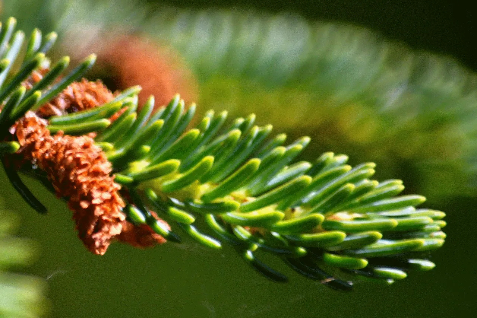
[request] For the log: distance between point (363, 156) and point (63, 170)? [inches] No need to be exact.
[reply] 3 inches
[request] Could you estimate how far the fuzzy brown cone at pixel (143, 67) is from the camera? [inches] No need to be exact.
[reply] 5 inches
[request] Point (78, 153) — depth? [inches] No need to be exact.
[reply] 4 inches
